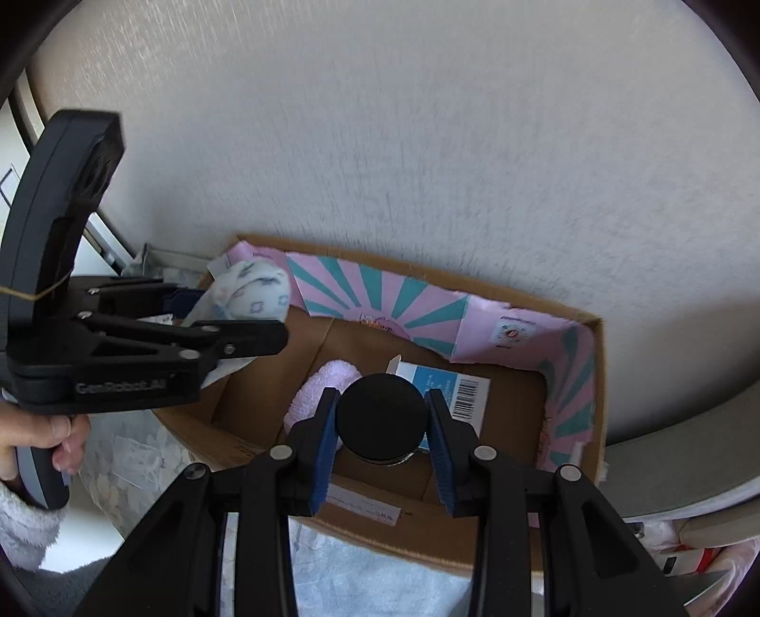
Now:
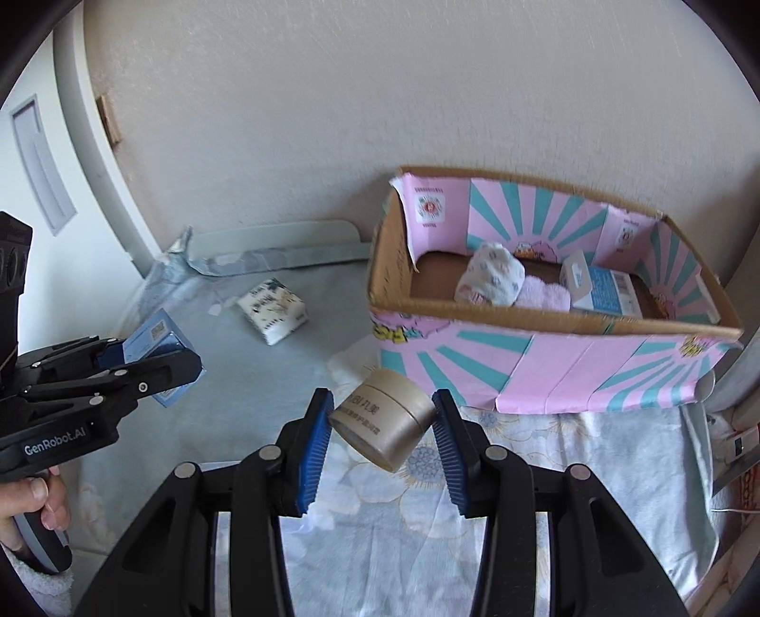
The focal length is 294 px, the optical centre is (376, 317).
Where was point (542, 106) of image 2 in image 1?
[347, 160]
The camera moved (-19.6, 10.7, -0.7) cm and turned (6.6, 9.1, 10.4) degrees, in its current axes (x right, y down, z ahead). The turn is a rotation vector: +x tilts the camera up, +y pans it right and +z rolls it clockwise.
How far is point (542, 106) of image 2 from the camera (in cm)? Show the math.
Match in image 1: (347, 160)
Lens distortion: too large to triangulate
Depth ≈ 16.7 cm
